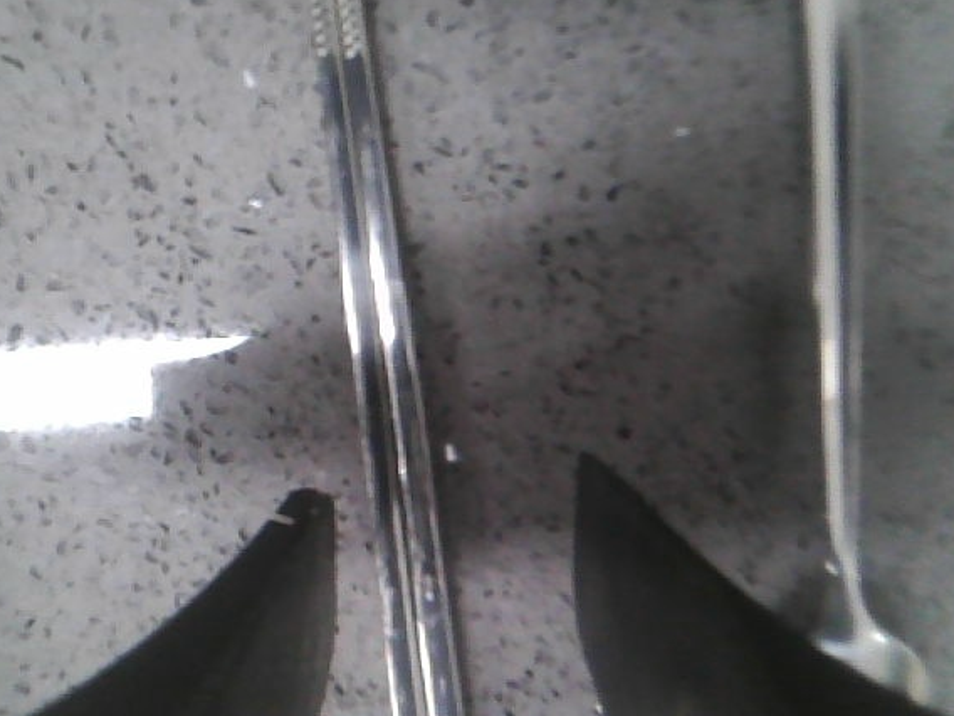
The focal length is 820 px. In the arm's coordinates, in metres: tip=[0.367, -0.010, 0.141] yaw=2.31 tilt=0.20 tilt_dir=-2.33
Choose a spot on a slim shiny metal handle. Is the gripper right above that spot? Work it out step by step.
Slim shiny metal handle: pixel (420, 642)
Where the gripper would land: (465, 476)
Offset right in the picture ≈ -0.009 m
Offset up in the picture ≈ -0.031 m
Picture right, in the arm's axes = (cos(yaw), sin(yaw)) = (cos(2.31), sin(2.31)) = (-0.674, 0.739)
Picture up, in the arm's axes = (-sin(yaw), cos(yaw)) = (-0.739, -0.674)
Move = offset right × picture right + offset up × picture up = -0.009 × (-0.674, 0.739) + (-0.031) × (-0.739, -0.674) = (0.029, 0.014) m
Target = tip + move = (0.367, -0.010) + (0.029, 0.014) = (0.396, 0.004) m
Distance to move = √(0.029² + 0.014²) = 0.032 m
Lined up (within 0.02 m)? 0.032 ≥ 0.02, so no
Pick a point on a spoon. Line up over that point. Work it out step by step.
Spoon: pixel (849, 634)
Where the gripper would land: (465, 476)
Offset right in the picture ≈ 0.069 m
Offset up in the picture ≈ -0.032 m
Picture right, in the arm's axes = (cos(yaw), sin(yaw)) = (cos(2.31), sin(2.31)) = (-0.674, 0.739)
Picture up, in the arm's axes = (-sin(yaw), cos(yaw)) = (-0.739, -0.674)
Move = offset right × picture right + offset up × picture up = 0.069 × (-0.674, 0.739) + (-0.032) × (-0.739, -0.674) = (-0.023, 0.073) m
Target = tip + move = (0.367, -0.010) + (-0.023, 0.073) = (0.344, 0.063) m
Distance to move = √((-0.023)² + 0.073²) = 0.077 m
Lined up to begin with (within 0.02 m)? 0.077 ≥ 0.02, so no
